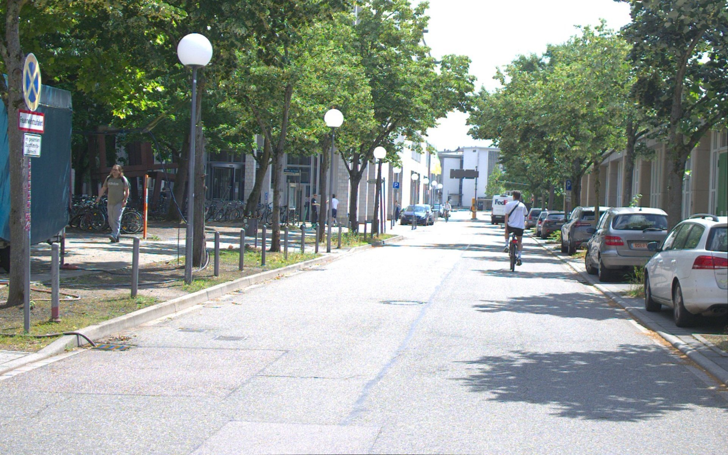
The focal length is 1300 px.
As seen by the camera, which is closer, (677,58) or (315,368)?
(315,368)

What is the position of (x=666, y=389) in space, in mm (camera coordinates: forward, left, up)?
(11668, -2741, -1484)

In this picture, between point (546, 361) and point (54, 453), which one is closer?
point (54, 453)

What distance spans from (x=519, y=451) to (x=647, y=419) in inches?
74.2

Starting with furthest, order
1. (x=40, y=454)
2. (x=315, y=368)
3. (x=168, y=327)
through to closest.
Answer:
(x=168, y=327) → (x=315, y=368) → (x=40, y=454)

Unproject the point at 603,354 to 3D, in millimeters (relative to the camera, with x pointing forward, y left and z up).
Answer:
(14372, -2676, -1444)

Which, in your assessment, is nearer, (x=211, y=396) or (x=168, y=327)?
(x=211, y=396)

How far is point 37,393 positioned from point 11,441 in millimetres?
2247

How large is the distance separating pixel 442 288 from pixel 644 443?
50.6ft

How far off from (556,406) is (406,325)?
640 cm

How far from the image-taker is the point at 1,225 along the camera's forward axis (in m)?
18.7

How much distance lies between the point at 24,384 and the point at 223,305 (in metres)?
8.04

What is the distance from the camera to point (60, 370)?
469 inches

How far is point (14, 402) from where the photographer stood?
996 centimetres

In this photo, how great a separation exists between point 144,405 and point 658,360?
6.26 m

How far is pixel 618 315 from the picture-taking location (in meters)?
19.7

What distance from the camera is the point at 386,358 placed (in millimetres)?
13633

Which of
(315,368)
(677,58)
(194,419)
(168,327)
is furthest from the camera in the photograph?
(677,58)

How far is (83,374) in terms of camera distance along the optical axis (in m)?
11.6

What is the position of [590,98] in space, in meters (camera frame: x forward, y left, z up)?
(31.96, -5.63, 3.04)

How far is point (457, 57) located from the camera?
51.0m

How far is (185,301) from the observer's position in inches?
709

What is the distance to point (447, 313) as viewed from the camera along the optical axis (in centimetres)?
1885
